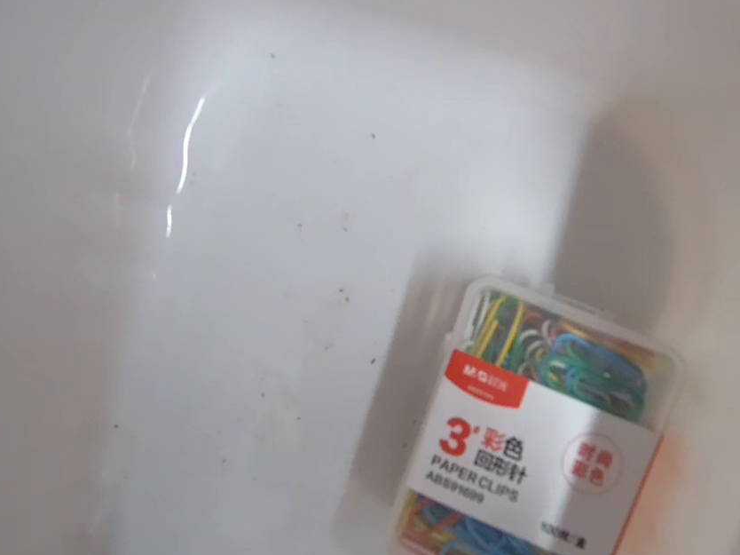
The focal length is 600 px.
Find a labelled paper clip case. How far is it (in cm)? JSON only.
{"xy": [553, 400], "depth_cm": 13.0}
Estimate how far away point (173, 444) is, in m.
0.168
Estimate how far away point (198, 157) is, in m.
0.159
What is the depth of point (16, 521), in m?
0.181
